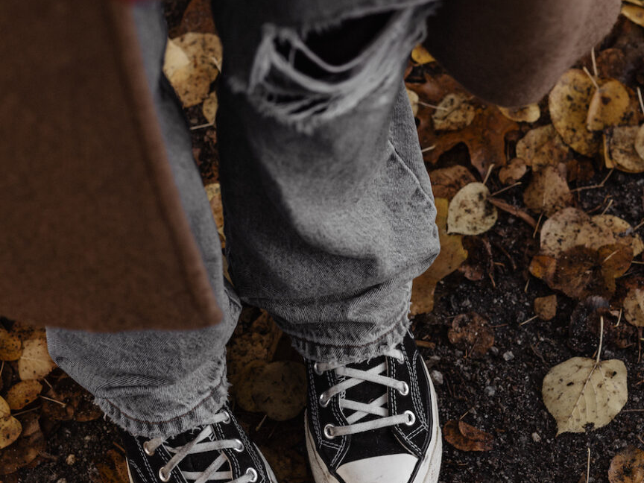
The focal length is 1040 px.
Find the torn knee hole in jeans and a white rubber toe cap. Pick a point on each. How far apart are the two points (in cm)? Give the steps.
Torn knee hole in jeans: pixel (328, 66), depth ≈ 58.0 cm
White rubber toe cap: pixel (378, 475), depth ≈ 80.9 cm
Gap across the image ≈ 28.9 cm
Depth gap = 80.9 - 58.0 = 22.9 cm
Straight-line distance = √(gap across the image² + depth gap²) = √(28.9² + 22.9²) = 36.9 cm
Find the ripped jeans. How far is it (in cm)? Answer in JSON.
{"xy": [282, 215], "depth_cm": 67.4}
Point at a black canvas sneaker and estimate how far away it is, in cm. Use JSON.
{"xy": [375, 442], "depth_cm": 82.5}
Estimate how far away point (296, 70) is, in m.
0.58
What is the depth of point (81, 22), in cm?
48.2
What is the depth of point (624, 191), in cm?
95.5
